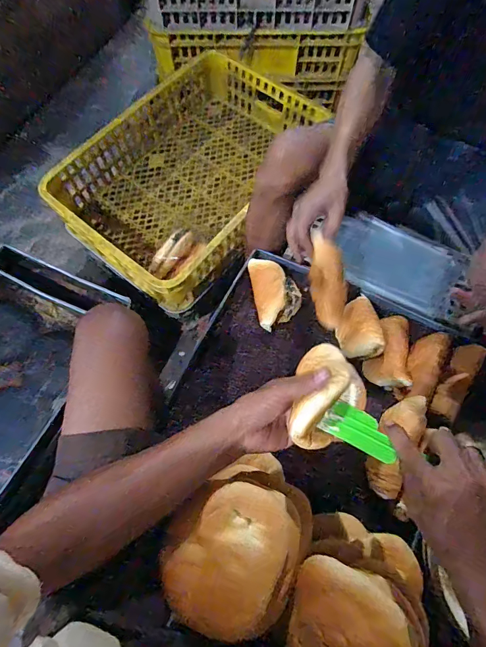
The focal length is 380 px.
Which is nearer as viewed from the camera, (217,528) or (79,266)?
(217,528)

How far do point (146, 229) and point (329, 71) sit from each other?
711 millimetres

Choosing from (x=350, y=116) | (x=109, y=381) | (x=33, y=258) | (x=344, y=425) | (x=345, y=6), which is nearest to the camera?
(x=344, y=425)

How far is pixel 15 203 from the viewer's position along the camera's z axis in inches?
46.50

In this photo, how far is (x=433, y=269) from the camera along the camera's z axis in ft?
2.536

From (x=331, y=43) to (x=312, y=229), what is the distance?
0.773 metres

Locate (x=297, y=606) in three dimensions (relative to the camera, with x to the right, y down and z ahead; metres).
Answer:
(0.062, 0.325, 0.439)

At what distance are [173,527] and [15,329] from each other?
64.6cm

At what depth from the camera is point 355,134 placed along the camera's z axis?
0.634 meters

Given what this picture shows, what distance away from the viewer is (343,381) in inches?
16.28

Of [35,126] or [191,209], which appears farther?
[35,126]

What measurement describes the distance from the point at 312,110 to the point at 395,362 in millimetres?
686

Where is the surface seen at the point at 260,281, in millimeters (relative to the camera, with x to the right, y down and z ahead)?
(33, -81, 728)

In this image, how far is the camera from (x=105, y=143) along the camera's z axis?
945 mm

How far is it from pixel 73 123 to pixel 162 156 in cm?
42.6

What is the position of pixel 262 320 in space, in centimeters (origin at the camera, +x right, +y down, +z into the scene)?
(3.5, -0.5, 69.2)

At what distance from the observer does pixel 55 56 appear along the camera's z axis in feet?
3.678

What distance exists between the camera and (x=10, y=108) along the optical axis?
1.083m

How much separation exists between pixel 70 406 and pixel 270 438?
242 millimetres

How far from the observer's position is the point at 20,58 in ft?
3.425

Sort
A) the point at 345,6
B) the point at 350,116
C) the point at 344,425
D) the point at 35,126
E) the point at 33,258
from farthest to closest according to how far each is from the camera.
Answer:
the point at 35,126
the point at 345,6
the point at 33,258
the point at 350,116
the point at 344,425

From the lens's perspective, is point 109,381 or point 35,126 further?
point 35,126

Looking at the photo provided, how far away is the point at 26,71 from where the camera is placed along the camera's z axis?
107.5 cm
